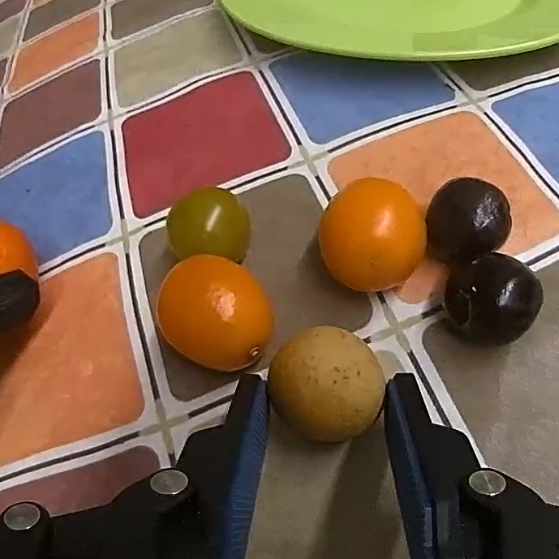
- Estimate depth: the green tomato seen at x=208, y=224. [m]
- 0.150 m
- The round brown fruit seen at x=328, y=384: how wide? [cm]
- 2.7 cm
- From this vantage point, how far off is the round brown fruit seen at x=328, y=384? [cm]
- 11.2 cm
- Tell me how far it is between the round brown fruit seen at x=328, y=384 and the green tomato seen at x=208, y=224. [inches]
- 2.6 in
